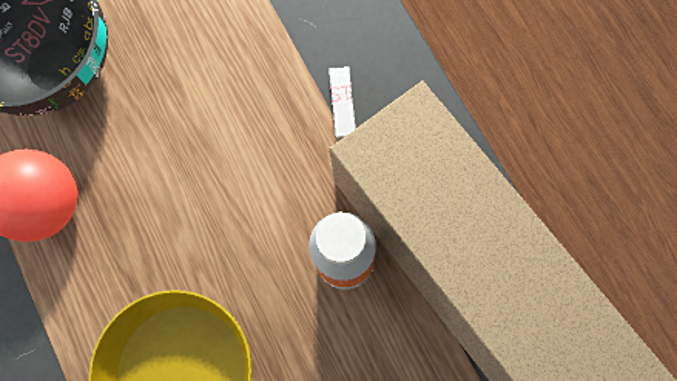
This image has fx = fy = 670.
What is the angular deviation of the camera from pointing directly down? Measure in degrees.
14 deg
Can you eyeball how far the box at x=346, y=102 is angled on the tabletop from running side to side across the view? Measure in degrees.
85 deg
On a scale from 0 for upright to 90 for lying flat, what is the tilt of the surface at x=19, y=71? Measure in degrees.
56 deg
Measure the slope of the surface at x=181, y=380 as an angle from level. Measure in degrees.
0 deg
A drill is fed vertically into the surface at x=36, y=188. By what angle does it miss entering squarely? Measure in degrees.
36 deg
